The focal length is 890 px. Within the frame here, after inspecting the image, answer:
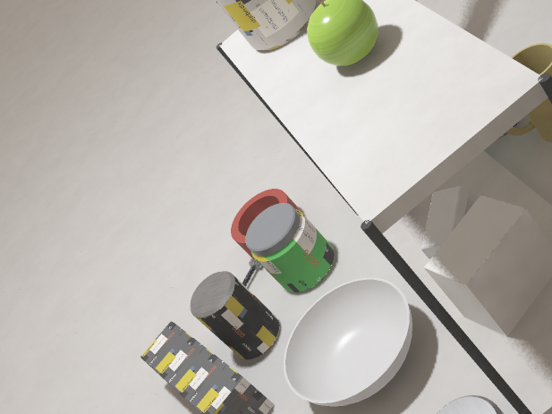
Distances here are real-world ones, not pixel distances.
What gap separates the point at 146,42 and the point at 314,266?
3.934ft

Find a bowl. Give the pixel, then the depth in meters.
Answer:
(349, 342), 1.108 meters

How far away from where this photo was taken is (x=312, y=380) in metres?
1.08

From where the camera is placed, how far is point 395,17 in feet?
2.90

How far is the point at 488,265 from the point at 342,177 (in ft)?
0.77

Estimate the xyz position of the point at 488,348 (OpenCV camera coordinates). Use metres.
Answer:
(0.228, 0.152, 0.958)

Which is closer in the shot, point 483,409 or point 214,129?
point 483,409

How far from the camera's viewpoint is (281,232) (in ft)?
3.87

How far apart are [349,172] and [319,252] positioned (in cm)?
45.9

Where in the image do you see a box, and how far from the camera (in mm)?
[208,383], 1117 mm

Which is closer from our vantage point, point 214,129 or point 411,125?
point 411,125

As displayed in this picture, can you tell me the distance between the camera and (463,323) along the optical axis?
1.00 metres

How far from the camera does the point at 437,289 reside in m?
1.06

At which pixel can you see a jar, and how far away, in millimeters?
[289, 248], 1179 millimeters

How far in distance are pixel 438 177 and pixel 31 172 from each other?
159.2 cm

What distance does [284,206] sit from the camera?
1.21m

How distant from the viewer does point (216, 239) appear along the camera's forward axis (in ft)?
4.77

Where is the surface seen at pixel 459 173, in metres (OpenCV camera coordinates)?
(0.241, -0.045, 1.173)

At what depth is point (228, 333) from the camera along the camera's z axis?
1.16m
